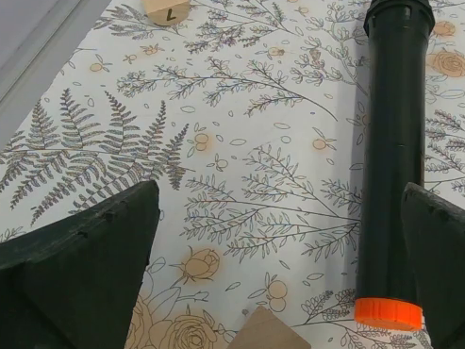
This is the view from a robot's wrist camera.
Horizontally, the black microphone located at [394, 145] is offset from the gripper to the right.
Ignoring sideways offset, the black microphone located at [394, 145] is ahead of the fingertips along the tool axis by 2.6 inches.
